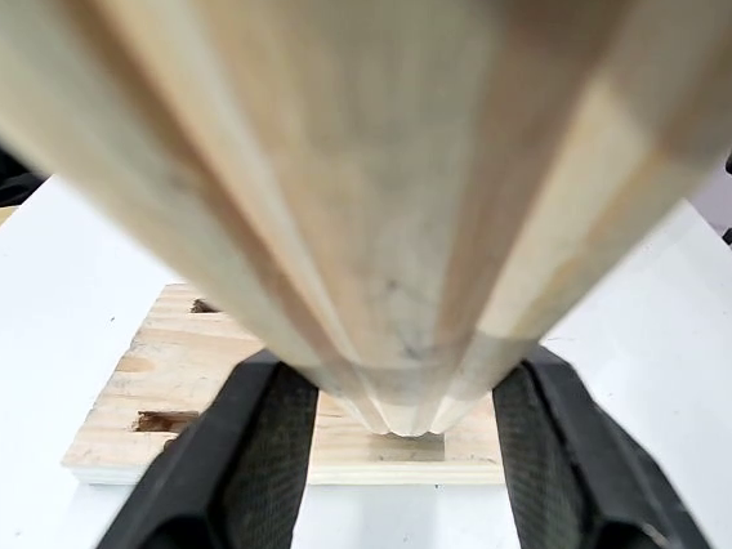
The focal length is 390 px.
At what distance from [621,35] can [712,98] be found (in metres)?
0.01

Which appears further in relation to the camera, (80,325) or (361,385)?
(80,325)

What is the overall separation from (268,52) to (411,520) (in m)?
0.20

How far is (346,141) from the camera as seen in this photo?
3.9cm

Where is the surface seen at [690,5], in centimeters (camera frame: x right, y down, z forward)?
(2.7, -2.3, 3.2)

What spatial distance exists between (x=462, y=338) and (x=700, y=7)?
1.82 inches

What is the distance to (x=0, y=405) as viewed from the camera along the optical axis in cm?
26.9

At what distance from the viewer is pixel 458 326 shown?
5.9cm

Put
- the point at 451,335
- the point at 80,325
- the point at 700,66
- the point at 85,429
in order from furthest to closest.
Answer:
the point at 80,325 > the point at 85,429 > the point at 451,335 > the point at 700,66

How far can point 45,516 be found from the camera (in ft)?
0.70

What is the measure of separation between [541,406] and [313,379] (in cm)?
4.4

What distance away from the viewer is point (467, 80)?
3.5 centimetres

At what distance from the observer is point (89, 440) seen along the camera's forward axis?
0.21 m

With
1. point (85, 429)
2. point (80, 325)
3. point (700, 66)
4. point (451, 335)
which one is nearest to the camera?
point (700, 66)

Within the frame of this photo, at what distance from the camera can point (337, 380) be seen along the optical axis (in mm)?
79

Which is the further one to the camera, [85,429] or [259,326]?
[85,429]

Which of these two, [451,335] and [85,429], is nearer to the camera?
[451,335]

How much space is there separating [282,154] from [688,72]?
3.8 cm

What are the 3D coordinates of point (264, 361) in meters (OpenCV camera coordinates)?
(-0.019, 0.016, 0.073)

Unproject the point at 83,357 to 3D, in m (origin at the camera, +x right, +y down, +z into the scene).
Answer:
(-0.200, 0.060, 0.289)

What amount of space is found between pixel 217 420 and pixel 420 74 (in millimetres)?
57

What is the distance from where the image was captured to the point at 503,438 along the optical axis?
0.256 ft

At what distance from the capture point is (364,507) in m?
0.19
